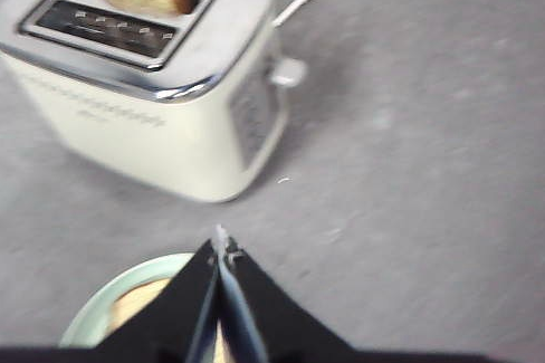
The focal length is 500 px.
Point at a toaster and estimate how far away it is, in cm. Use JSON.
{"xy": [173, 101], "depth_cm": 38.1}
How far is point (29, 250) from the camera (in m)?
0.533
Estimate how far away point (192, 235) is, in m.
0.508
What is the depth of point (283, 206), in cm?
50.8
